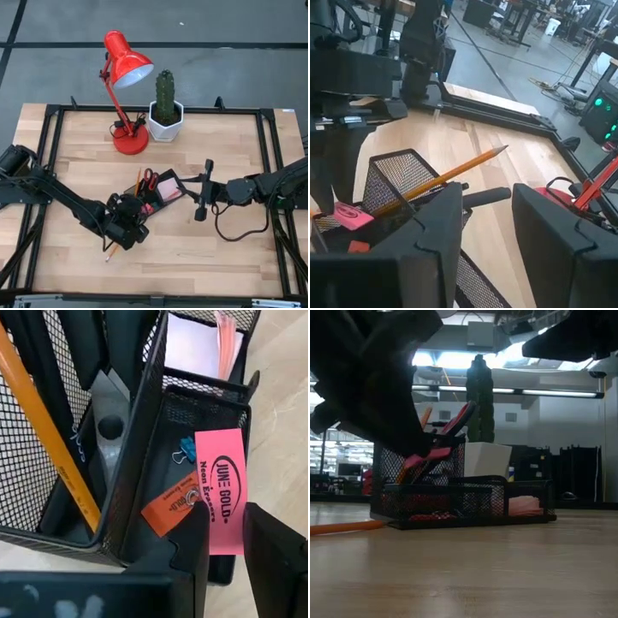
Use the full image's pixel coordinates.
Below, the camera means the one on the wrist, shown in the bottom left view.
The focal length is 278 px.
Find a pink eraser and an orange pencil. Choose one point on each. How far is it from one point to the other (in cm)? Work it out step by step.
Pink eraser: pixel (221, 485), depth ≈ 11.2 cm
Orange pencil: pixel (35, 413), depth ≈ 9.9 cm
Gap across the image ≈ 7.3 cm
Depth gap = 11.2 - 9.9 = 1.3 cm
Total distance = √(gap across the image² + depth gap²) = √(7.3² + 1.3²) = 7.4 cm
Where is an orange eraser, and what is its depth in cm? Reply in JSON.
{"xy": [172, 509], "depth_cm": 16.9}
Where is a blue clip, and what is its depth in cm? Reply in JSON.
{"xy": [187, 451], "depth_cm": 19.0}
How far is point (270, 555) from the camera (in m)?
0.071
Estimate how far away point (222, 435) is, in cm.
11.3
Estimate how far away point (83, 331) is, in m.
0.101
